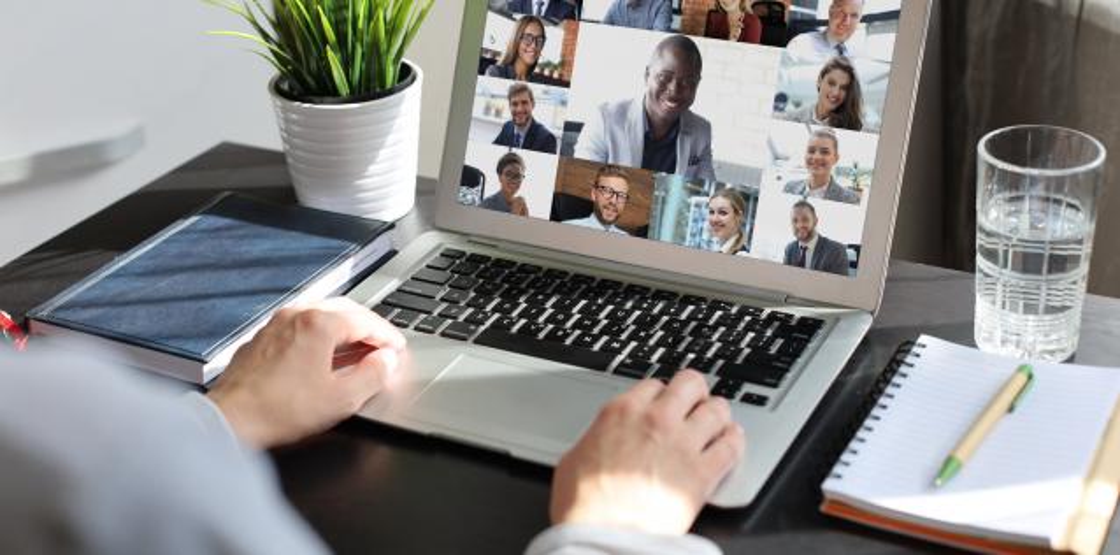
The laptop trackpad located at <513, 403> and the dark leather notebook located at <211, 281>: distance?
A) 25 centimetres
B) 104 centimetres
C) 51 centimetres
A
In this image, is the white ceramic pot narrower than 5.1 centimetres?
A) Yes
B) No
B
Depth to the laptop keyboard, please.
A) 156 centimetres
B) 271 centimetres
A
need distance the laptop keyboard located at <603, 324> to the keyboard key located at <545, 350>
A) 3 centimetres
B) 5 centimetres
B
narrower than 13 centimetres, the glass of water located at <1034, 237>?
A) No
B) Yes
B
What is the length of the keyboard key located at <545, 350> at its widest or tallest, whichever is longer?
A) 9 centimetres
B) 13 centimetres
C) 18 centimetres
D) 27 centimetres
A
